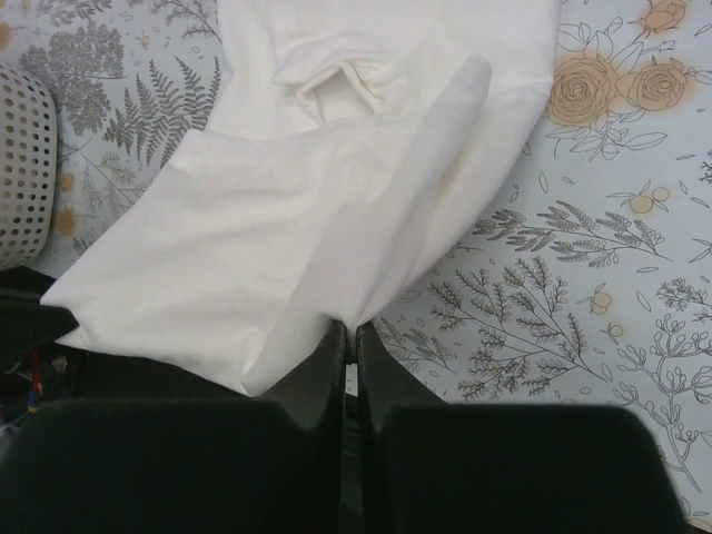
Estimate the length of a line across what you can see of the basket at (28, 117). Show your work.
Actual size: about 17.7 cm
Edge pixels: (28, 75), (28, 260)
Size in the image = 260 - 75 = 185 px
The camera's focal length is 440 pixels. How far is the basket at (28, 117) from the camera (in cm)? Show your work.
Depth = focal length * actual size / size in the image = 440 * 17.7 / 185 = 42.1 cm
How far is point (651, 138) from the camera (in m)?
0.249
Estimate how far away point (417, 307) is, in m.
0.305
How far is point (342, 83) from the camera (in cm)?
29.3
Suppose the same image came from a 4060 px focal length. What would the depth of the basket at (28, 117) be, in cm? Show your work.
Depth = focal length * actual size / size in the image = 4060 * 17.7 / 185 = 388.4 cm
